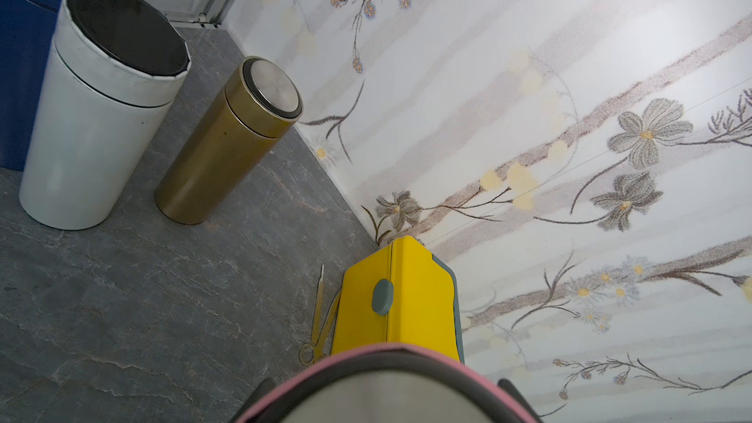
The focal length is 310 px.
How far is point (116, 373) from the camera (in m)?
0.276
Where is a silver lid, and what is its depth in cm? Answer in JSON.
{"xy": [276, 88], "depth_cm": 26.9}
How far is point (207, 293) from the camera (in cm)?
35.9
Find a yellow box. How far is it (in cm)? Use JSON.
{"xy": [419, 319], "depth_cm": 41.2}
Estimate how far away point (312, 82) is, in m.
0.584
